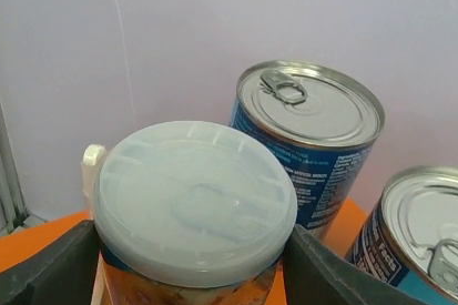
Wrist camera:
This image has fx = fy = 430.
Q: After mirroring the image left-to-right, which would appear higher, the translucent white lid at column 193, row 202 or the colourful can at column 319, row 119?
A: The colourful can.
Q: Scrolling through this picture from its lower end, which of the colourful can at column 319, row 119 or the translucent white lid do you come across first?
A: The translucent white lid.
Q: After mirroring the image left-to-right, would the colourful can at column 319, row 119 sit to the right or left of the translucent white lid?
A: Left.
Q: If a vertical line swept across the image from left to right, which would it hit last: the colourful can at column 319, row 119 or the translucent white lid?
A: The colourful can.
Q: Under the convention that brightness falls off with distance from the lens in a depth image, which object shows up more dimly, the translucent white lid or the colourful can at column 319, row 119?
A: The colourful can.
